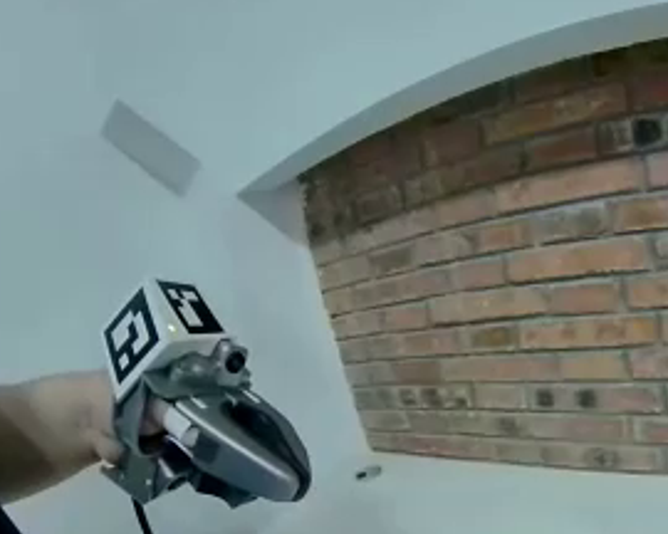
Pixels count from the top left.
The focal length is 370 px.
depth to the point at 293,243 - 94.5cm.
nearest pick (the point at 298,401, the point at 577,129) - The point at 577,129.
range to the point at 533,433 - 56.3cm.
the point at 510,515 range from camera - 45.8cm.
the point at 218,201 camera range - 88.0cm.
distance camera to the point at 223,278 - 85.5cm.
